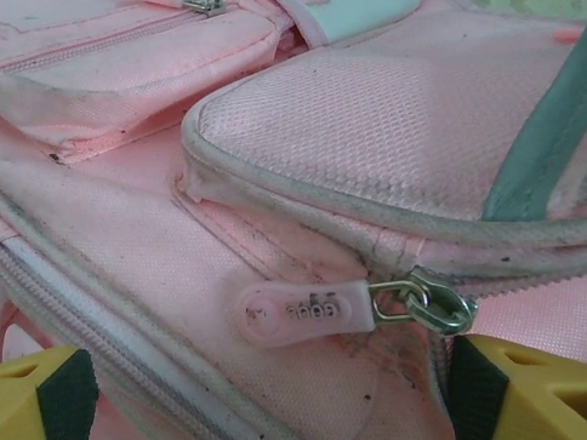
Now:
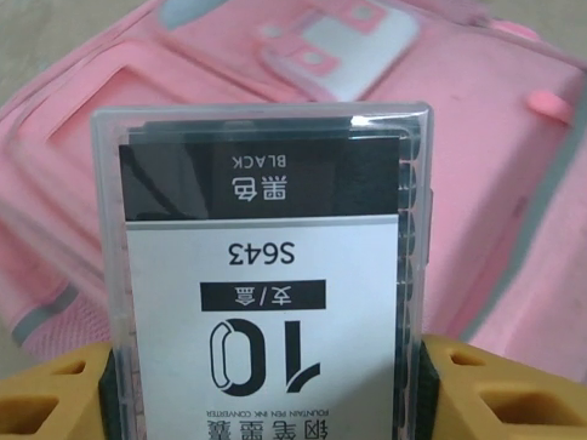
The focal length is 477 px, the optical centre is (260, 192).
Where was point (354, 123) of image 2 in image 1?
moved
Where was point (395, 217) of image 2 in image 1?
moved
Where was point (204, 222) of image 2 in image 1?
moved
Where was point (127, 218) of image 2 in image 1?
moved
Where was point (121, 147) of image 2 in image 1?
moved
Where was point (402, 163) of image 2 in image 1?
moved
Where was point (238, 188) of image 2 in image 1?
moved
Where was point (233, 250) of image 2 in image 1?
moved
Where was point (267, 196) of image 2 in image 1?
moved
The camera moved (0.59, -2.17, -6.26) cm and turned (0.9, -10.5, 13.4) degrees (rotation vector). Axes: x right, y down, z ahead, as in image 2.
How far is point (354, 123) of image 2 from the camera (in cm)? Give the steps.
Same point in image 1: it moved, so can't triangulate
Estimated depth ≈ 6.9 cm
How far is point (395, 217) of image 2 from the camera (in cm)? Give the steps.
Same point in image 1: it moved, so can't triangulate
Estimated depth ≈ 7.2 cm
